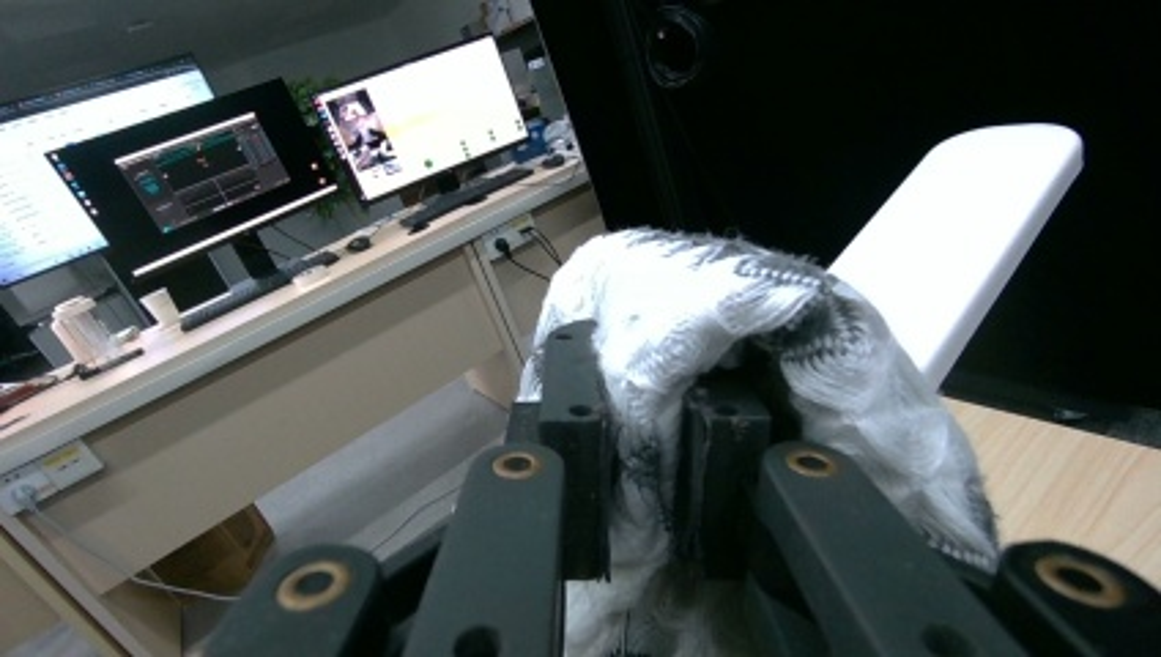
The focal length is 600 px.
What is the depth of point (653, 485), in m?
0.085
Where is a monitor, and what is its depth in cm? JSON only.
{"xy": [420, 116], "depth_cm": 187.6}
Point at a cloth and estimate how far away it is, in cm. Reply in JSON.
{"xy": [726, 299], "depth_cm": 8.1}
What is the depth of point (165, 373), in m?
1.314
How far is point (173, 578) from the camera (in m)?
1.645
